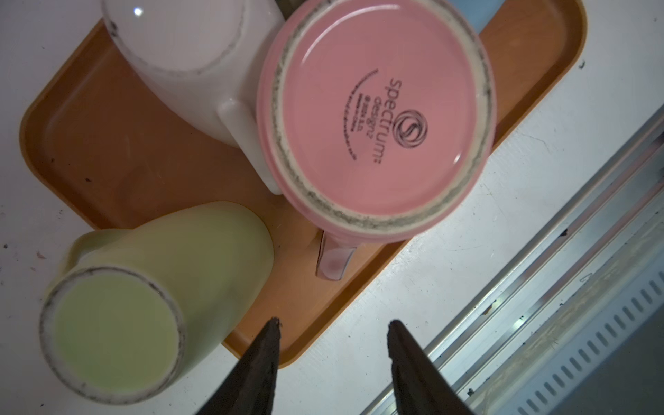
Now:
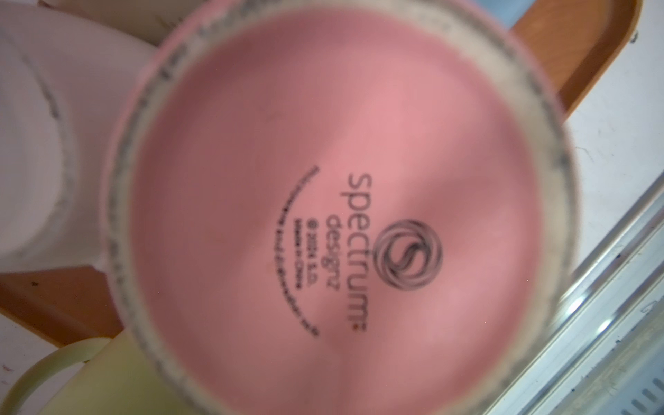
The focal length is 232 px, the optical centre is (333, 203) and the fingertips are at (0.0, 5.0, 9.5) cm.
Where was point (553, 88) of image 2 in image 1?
[523, 90]
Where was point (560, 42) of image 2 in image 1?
[530, 58]
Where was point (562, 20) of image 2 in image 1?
[532, 42]
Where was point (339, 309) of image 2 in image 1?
[369, 149]
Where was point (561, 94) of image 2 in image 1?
[528, 95]
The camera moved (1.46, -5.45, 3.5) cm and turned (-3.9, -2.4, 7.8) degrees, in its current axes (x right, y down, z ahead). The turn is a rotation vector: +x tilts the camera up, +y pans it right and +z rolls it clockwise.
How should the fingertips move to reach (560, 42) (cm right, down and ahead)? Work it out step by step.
Match in image 1: (530, 58)
Lens distortion: small
Corrected for the turn = (530, 58) rotated by (3.9, 2.4, -7.8) degrees = (533, 0)
Shift in y = 0 − 42 = -42 px
Pixels from centre = 0 − 203 = -203 px
Depth = (focal length × move down − pixels from centre × move ahead) / shift = (232 × (-5.45) − (-203) × 3.5) / (-42) = (-1264.4 − (-710.5)) / (-42) = -553.9 / (-42) = 13.2 cm
Right of the camera ≈ 12.9 cm
Down from the camera ≈ -8.6 cm
From the fingertips = (right, down, depth) − fingertips = (12.9, -8.6, 13.2) − (0.0, 5.0, 9.5) = (12.9, -13.6, 3.7) cm
If I closed now, would that point be between the fingertips? no
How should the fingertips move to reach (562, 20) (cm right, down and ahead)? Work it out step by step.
Match in image 1: (532, 42)
Lens distortion: small, but non-square pixels can throw off triangulation
Depth ≈ 13.7 cm
Right of the camera ≈ 13.6 cm
Down from the camera ≈ -10.2 cm
From the fingertips = (right, down, depth) − fingertips = (13.6, -10.2, 13.7) − (0.0, 5.0, 9.5) = (13.6, -15.2, 4.2) cm
If I closed now, would that point be between the fingertips? no
